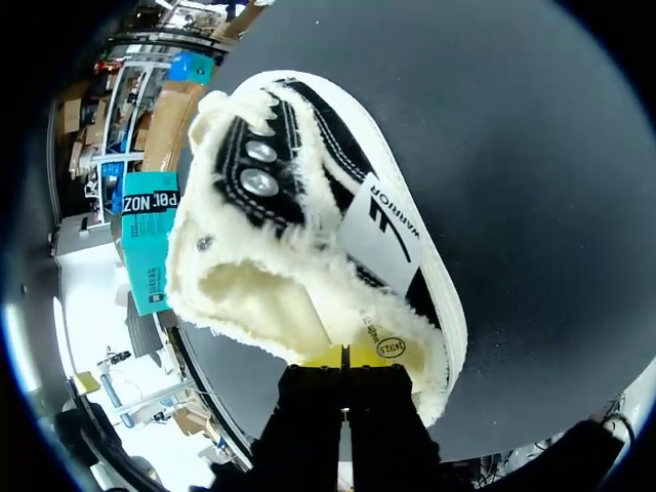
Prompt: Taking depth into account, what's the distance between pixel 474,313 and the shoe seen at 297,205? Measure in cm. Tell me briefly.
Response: As the crow flies, pixel 474,313 to the shoe seen at 297,205 is 11cm.

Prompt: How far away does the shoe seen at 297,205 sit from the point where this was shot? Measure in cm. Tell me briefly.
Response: From the lens, the shoe seen at 297,205 is about 6cm away.

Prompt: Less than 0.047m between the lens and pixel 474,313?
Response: No.

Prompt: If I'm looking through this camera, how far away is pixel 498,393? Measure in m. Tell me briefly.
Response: From where the picture was taken, pixel 498,393 is about 0.09m away.

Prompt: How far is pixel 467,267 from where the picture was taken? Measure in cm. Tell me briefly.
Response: From where the picture was taken, pixel 467,267 is about 10cm away.

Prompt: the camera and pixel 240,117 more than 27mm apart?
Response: Yes.

